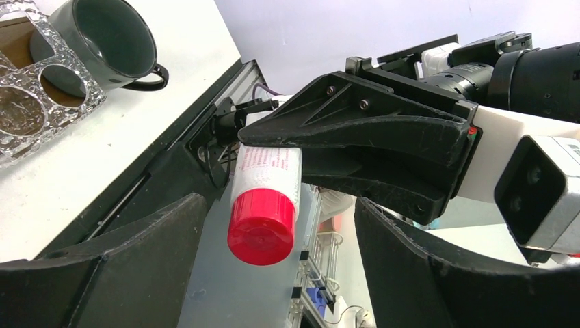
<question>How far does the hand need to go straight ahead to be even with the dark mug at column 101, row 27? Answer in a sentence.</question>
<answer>Depth-wise, along the approach, the dark mug at column 101, row 27 lies in front of the fingers by 24.4 cm.</answer>
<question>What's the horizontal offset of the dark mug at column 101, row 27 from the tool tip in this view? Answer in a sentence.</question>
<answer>The side-to-side move that centers the gripper on the dark mug at column 101, row 27 is 20.6 cm to the left.</answer>
